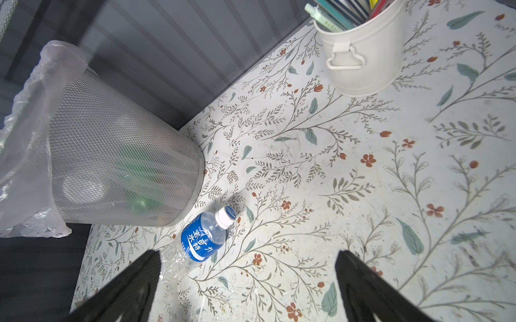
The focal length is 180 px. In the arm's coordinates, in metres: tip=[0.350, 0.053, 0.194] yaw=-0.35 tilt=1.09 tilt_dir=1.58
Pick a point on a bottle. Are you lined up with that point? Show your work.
Bottle: at (201, 238)
Where the gripper would land, going straight down: (328, 262)
Error right in the picture ~ -0.172 m
Error up in the picture ~ 0.034 m
Picture right, in the arm's axes = (cos(yaw), sin(yaw)) = (cos(-0.35), sin(-0.35)) = (0.939, -0.343)
Picture up, in the arm's axes = (-sin(yaw), cos(yaw)) = (0.343, 0.939)
Move = error right * picture right + error up * picture up = -0.172 * (0.939, -0.343) + 0.034 * (0.343, 0.939) = (-0.150, 0.091) m
Goal = tip + move = (0.350, 0.053) + (-0.150, 0.091) = (0.200, 0.144) m
Distance to move = sqrt((-0.150)**2 + 0.091**2) = 0.175 m
Lined up (within 0.02 m)? 0.175 >= 0.02, so no
